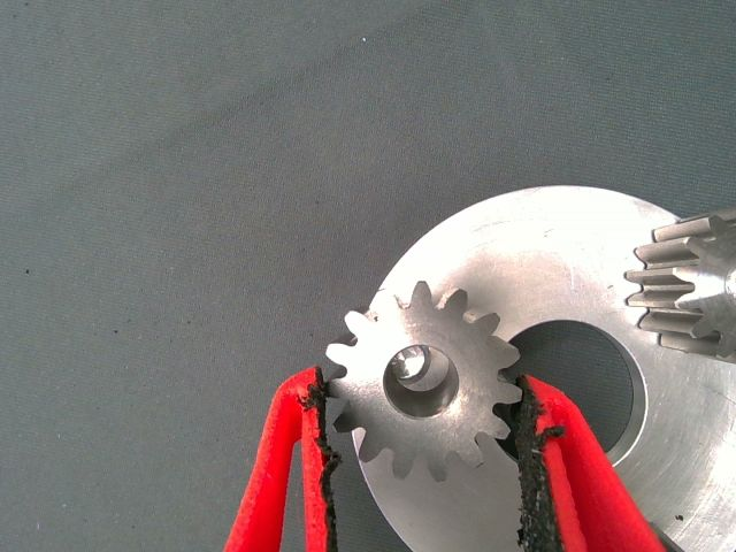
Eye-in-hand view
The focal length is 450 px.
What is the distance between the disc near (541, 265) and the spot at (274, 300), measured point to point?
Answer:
8.7 centimeters.
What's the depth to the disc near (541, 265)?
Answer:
13.9 centimeters.
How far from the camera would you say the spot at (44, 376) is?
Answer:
15.5 centimeters.
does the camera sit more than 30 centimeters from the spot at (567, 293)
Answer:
Nope.
